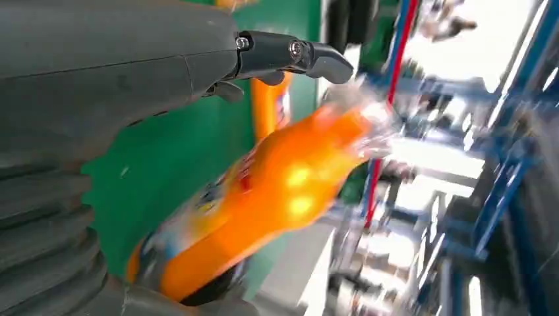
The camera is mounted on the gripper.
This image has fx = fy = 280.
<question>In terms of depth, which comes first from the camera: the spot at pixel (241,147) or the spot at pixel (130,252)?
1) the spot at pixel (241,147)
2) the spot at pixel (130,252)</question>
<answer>2)</answer>
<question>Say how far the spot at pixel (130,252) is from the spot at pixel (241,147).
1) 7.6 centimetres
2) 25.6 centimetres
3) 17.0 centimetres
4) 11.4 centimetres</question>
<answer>2)</answer>
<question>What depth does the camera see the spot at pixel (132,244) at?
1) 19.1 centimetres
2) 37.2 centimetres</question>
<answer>2)</answer>
